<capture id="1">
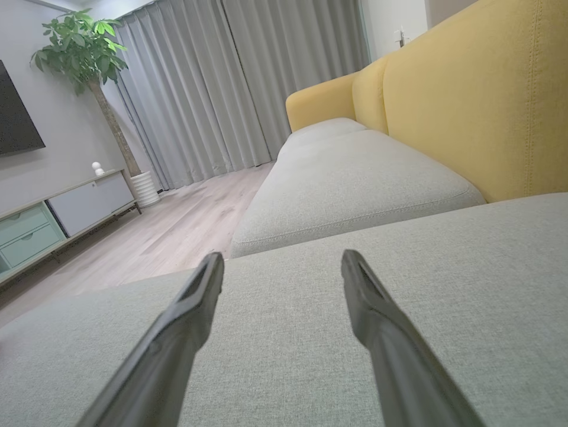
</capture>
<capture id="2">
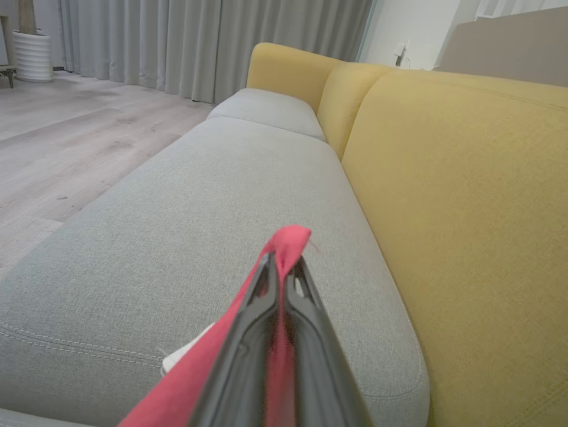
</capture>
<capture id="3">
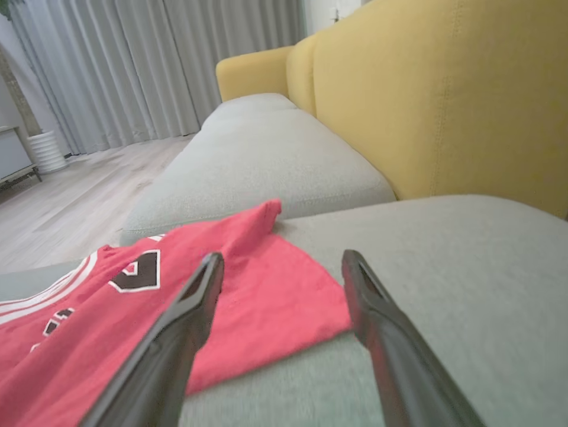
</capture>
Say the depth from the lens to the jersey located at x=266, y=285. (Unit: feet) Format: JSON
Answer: {"answer_ft": 0.8}
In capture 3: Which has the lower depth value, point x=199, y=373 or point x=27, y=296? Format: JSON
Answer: {"answer": "point x=199, y=373"}
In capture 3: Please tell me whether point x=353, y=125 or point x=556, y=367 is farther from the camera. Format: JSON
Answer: {"answer": "point x=353, y=125"}
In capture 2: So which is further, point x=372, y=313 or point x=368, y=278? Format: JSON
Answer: {"answer": "point x=368, y=278"}
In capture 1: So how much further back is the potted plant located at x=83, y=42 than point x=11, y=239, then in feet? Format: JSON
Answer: {"answer_ft": 2.9}
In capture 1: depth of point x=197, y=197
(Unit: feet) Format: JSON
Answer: {"answer_ft": 9.8}
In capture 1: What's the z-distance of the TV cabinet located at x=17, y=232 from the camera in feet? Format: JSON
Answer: {"answer_ft": 6.0}
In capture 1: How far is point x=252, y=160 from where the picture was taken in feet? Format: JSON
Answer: {"answer_ft": 12.5}
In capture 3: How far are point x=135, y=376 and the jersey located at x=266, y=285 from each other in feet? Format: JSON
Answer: {"answer_ft": 0.7}
